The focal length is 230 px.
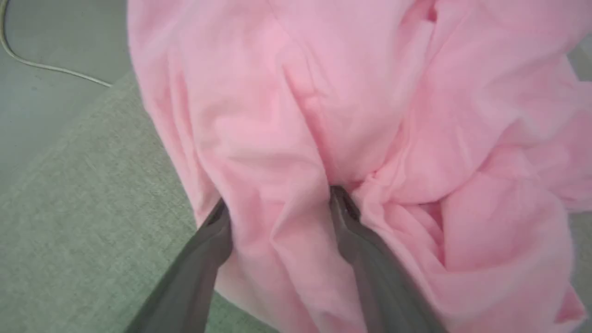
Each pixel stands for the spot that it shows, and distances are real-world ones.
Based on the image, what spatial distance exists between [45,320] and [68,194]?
0.203 feet

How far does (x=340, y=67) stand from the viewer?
0.09 m

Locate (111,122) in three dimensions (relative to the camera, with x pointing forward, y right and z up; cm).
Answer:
(12.9, -10.6, 2.2)

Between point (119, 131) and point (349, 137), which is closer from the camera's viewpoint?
point (349, 137)

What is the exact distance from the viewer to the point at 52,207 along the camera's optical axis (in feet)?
0.38

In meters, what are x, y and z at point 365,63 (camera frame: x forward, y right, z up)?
(0.087, 0.027, 0.038)

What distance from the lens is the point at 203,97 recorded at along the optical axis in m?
0.10

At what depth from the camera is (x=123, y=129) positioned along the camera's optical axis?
0.417 ft

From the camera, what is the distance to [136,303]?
10.6 centimetres

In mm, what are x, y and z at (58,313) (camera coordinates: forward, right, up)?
(103, -114, -74)

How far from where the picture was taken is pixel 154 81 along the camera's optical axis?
0.360 feet

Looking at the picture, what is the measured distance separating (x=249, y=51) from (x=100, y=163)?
10.2 cm

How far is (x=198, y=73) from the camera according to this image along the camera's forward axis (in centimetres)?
9.5

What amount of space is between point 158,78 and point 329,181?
9.5 centimetres

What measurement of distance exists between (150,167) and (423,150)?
0.13 m

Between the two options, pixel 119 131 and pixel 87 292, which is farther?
pixel 119 131

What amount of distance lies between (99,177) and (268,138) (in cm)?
10.1

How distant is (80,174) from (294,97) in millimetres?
124

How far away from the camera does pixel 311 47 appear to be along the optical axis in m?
0.09

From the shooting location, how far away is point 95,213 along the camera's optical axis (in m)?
0.11

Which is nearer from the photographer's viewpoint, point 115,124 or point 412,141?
point 412,141
